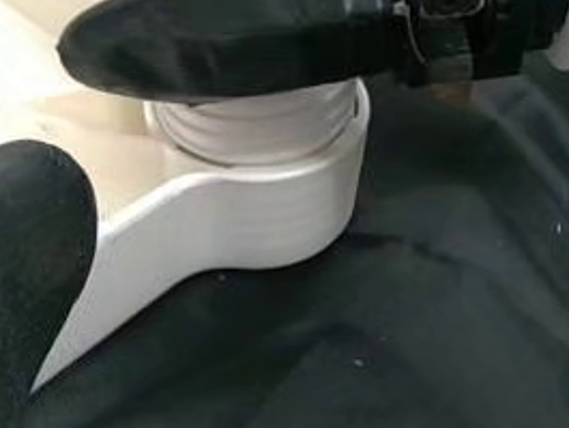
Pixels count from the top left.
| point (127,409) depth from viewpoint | 19.5 centimetres. |
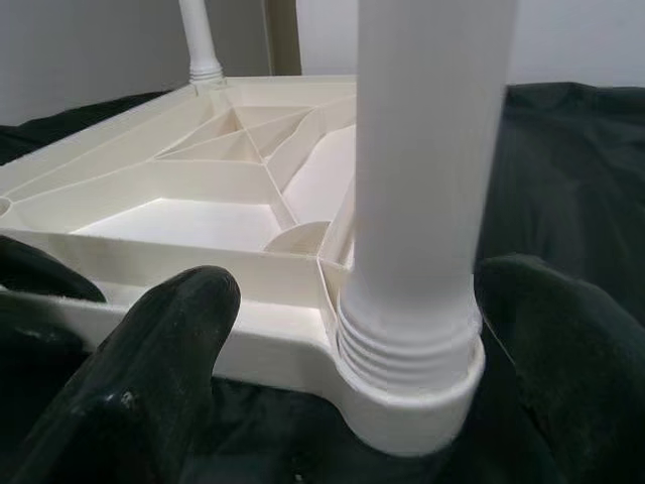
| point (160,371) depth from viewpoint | 6.3 centimetres. |
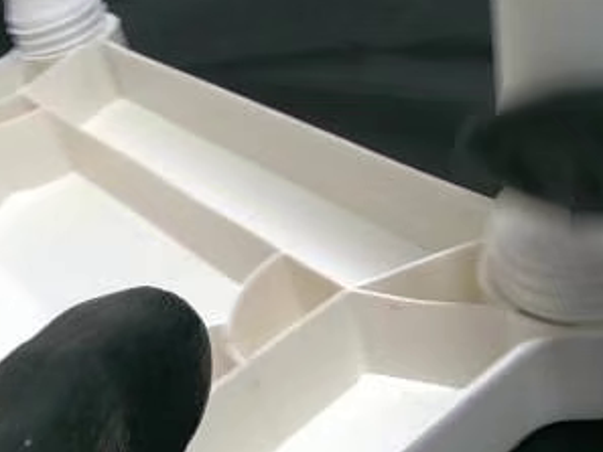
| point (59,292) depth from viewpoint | 30.3 centimetres. |
